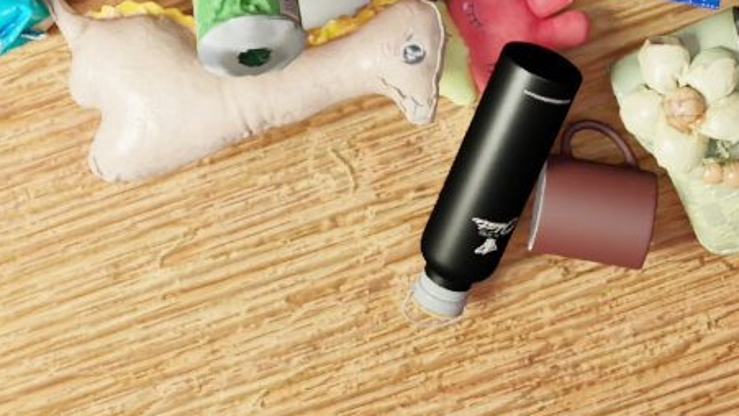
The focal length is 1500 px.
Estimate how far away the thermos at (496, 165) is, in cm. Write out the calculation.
Edges: (551, 49), (430, 321)
Physical size across the view ≈ 21.6 cm
Apparent size = √((551 - 430)² + (321 - 49)²) = 298 px
Distance = focal length · physical size / apparent size = 1500 · 21.6 / 298 = 108.7 cm
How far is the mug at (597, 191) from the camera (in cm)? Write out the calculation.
Edges: (607, 123), (584, 260)
Physical size across the view ≈ 10.3 cm
Apparent size = √((607 - 584)² + (260 - 123)²) = 139 px
Distance = focal length · physical size / apparent size = 1500 · 10.3 / 139 = 111.2 cm
